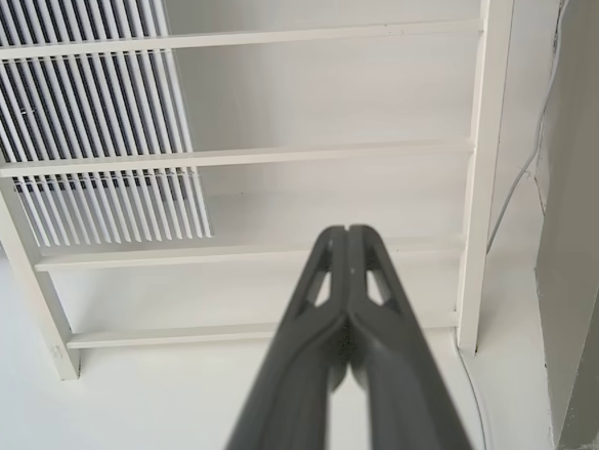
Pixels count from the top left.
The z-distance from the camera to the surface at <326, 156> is 32.6 inches.
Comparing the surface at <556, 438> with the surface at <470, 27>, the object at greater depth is the surface at <556, 438>.
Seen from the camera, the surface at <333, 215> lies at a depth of 44.1 inches.
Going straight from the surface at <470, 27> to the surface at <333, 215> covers 20.4 inches.
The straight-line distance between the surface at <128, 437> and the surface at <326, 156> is 27.8 inches.
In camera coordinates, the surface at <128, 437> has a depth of 41.7 inches.
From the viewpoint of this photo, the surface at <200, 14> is 37.7 inches away.
